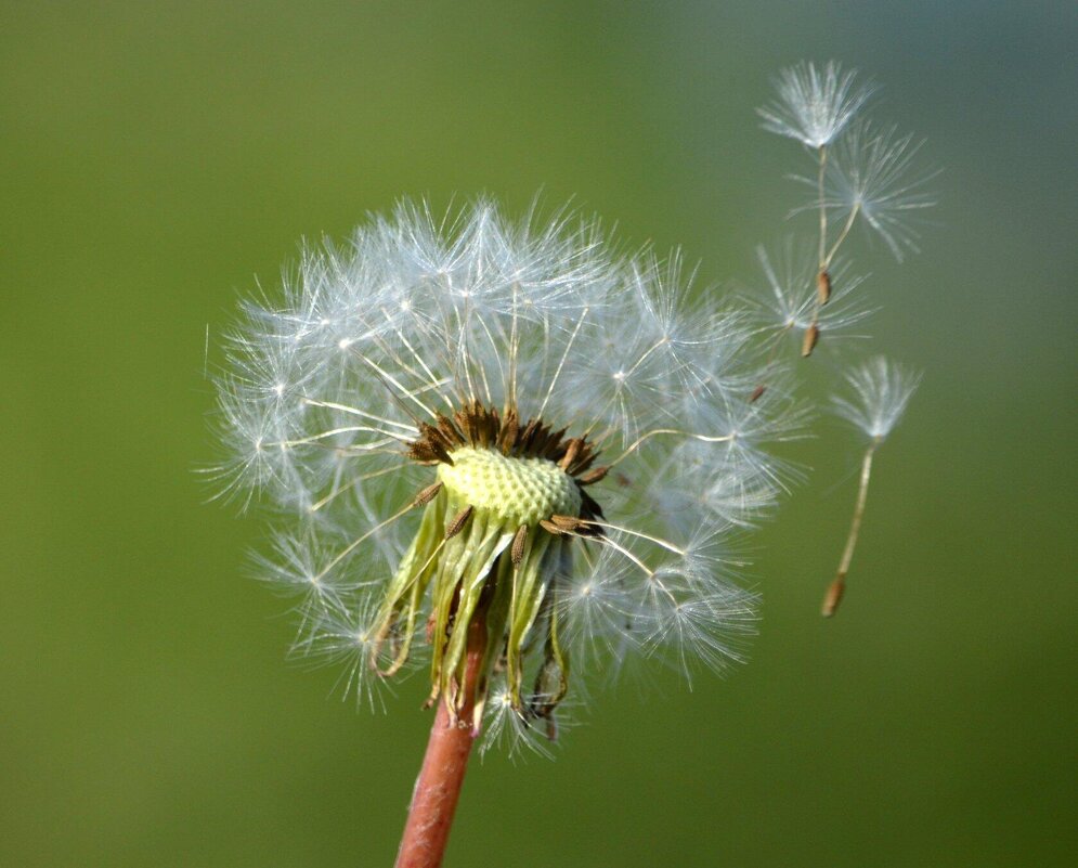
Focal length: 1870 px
Q1. What is the distance between the camera and the bumpy green center?
[A] 0.07 m
[B] 0.13 m
[C] 0.26 m
A1. B

Q2. What is the distance between the camera and the surface at (640, 269)?
[A] 0.15 m
[B] 0.28 m
A2. A

Q3. What is the distance between the camera and the surface at (666, 461)?
[A] 0.07 m
[B] 0.15 m
A3. B

Q4. What is the distance between the camera and the surface at (390, 273)?
[A] 0.21 m
[B] 0.15 m
[C] 0.07 m
[D] 0.10 m
A4. B

Q5. What is the distance between the camera and the surface at (864, 152)?
[A] 0.15 m
[B] 0.28 m
A5. A

Q6. What distance separates the surface at (666, 461) from the surface at (390, 273)?
[A] 0.06 m
[B] 0.12 m
[C] 0.03 m
[D] 0.25 m
A6. C

Q7. Measure how far the surface at (640, 269) and the surface at (864, 152) are from each other.
[A] 0.02 m
[B] 0.01 m
A7. A

